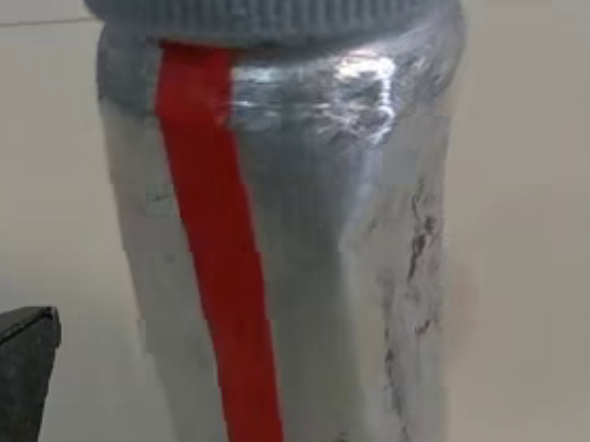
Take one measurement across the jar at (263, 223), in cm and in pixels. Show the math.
Real size ≈ 4.3 cm
Edge pixels: (121, 238), (443, 206)
Size in the image = √((443 - 121)² + (238 - 206)²) = 324 px
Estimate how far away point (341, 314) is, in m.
0.11
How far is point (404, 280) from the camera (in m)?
0.11
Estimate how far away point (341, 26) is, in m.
0.09
